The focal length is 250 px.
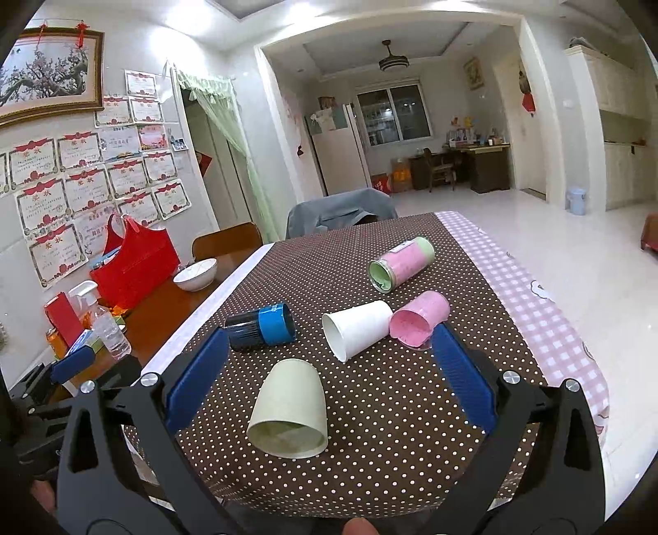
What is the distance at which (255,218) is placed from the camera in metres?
2.594

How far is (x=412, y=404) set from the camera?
237mm

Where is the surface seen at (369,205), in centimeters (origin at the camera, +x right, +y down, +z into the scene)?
(17.6, -21.7, 110.1)

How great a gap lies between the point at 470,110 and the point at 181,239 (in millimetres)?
5320

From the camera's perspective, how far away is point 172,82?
4.144ft

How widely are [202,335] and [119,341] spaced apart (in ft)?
0.857

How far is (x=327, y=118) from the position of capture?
360.4 centimetres

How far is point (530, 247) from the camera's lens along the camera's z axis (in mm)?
1642

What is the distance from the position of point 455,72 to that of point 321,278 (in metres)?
5.551

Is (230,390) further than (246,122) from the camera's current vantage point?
No

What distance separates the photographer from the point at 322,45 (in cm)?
270.3

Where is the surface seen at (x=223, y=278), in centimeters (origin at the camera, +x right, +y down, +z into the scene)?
(-34.6, 7.9, 77.7)

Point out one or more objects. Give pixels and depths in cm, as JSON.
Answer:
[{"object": "pale green cup", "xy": [290, 408], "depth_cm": 19.4}, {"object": "dotted tablecloth", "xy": [370, 412], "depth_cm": 24.5}, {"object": "pink cup", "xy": [420, 319], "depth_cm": 32.1}, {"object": "white paper cup", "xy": [356, 329], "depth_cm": 31.6}, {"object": "pink-and-green tumbler", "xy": [401, 264], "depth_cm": 45.0}, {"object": "blue-and-black can", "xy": [263, 327], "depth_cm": 37.4}]

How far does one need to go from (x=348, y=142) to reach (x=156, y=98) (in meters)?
3.039

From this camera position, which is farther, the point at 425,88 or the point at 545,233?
the point at 425,88

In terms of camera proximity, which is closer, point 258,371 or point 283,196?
point 258,371

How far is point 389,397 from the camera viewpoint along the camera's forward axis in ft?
0.847

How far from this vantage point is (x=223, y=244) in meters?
1.179
